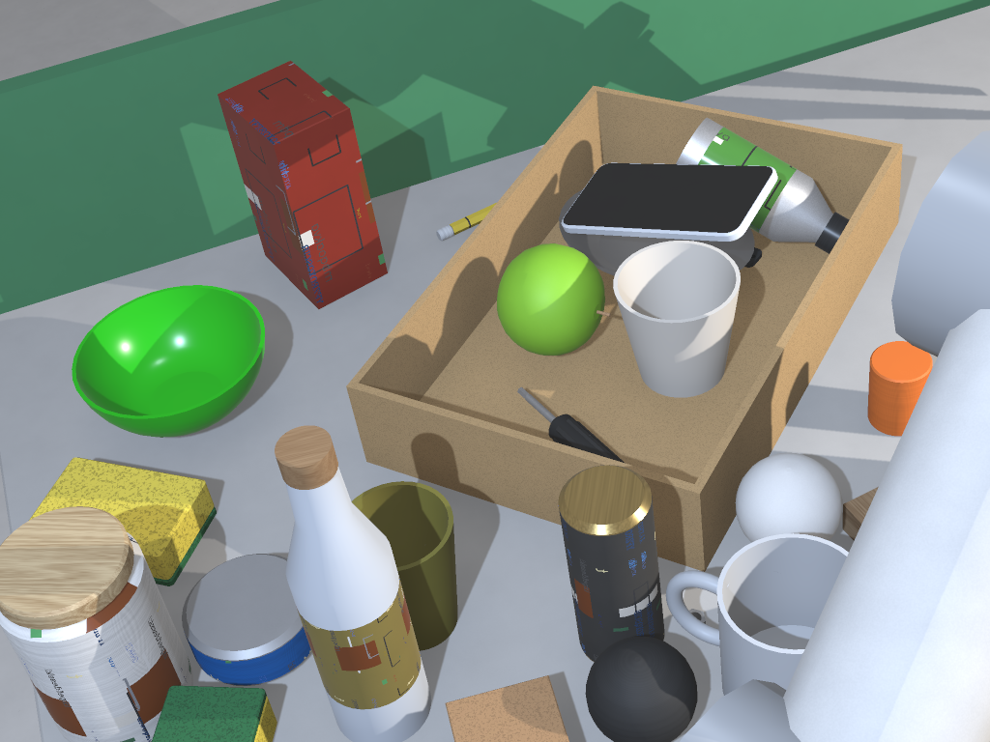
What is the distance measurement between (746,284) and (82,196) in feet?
1.85

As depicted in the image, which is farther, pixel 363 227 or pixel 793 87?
pixel 793 87

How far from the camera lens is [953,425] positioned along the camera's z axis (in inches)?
23.47

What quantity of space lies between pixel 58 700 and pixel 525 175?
0.53 m

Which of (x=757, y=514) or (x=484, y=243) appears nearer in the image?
(x=757, y=514)

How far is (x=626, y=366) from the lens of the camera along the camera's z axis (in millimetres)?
1156

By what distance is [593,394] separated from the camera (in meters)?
1.14

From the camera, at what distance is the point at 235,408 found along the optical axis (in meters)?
1.18

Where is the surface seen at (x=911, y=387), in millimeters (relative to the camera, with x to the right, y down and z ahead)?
(275, 11, 1042)

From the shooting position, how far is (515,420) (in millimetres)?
1130

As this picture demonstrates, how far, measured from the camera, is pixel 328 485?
2.683 feet

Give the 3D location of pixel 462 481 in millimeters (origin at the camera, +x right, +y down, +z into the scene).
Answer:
(-22, 76, 1080)

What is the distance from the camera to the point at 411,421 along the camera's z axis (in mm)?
1063

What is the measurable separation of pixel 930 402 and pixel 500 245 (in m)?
0.63

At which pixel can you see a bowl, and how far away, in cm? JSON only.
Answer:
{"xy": [171, 360], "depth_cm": 121.9}

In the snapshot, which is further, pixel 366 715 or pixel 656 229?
pixel 656 229

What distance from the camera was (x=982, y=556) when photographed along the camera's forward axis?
1.886 feet

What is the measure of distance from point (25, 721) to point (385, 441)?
1.27m

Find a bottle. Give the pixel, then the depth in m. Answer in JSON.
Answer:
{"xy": [787, 199], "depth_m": 1.188}
